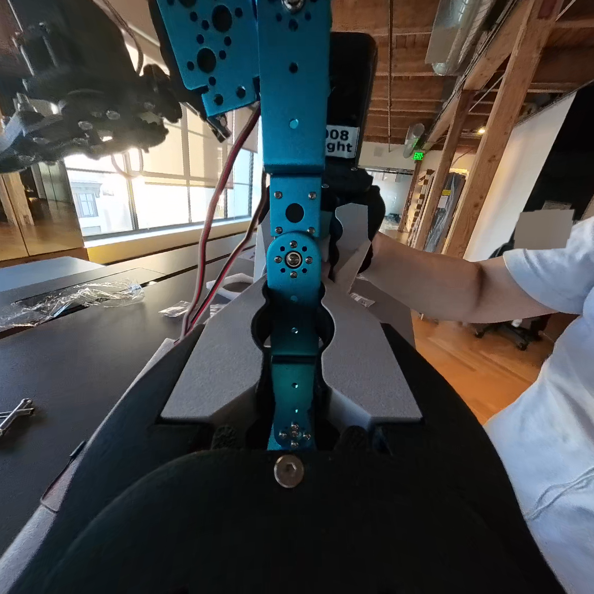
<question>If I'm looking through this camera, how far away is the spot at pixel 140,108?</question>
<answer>0.098m.</answer>
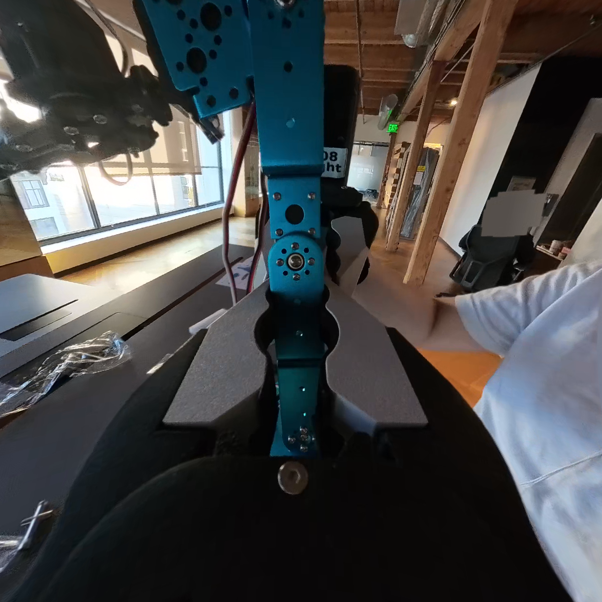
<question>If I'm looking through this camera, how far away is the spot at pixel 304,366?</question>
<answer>0.126m.</answer>
